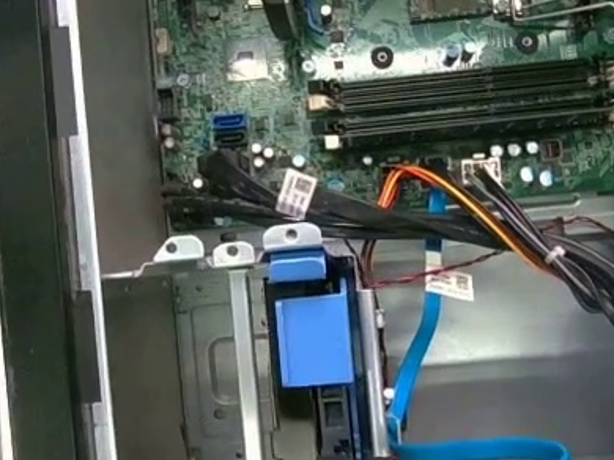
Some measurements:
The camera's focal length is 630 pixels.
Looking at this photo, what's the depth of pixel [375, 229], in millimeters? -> Approximately 267 millimeters.
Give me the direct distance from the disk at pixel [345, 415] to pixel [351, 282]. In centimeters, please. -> About 4.0 centimeters, straight-line.
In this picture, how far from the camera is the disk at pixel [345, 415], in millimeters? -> I'd say 188 millimeters.
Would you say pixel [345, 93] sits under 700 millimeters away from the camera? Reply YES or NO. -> YES.
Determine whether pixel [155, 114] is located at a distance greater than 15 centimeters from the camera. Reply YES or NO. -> YES.
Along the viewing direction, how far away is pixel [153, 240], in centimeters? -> It's 28.8 centimeters away.
